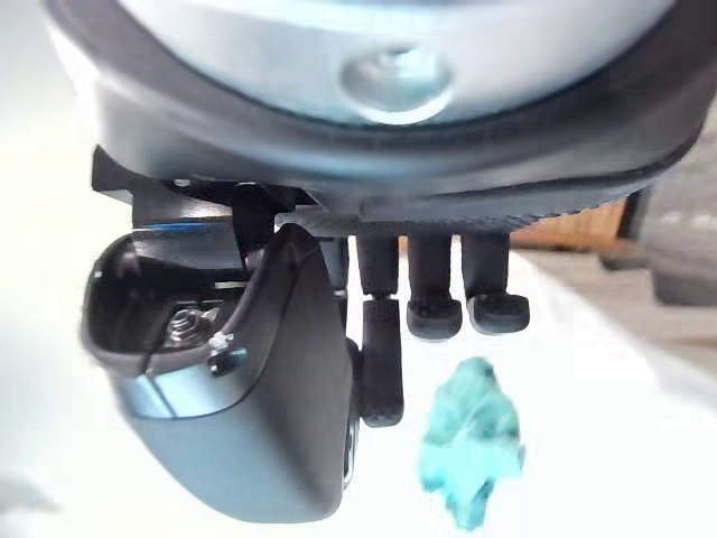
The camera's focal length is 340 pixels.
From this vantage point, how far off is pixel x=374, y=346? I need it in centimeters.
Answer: 13.2 cm.
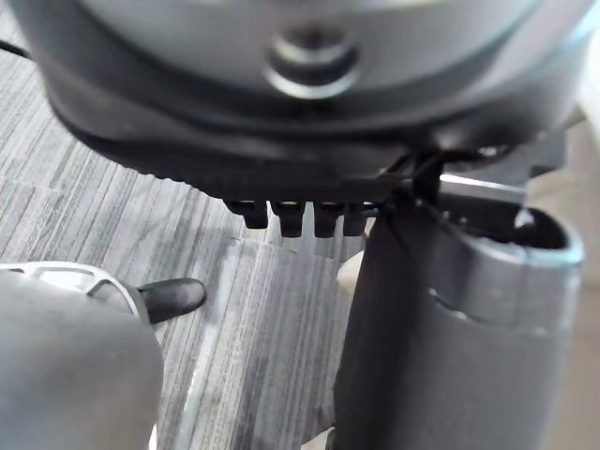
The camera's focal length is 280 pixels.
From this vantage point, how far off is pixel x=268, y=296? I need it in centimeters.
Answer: 62.7 cm.
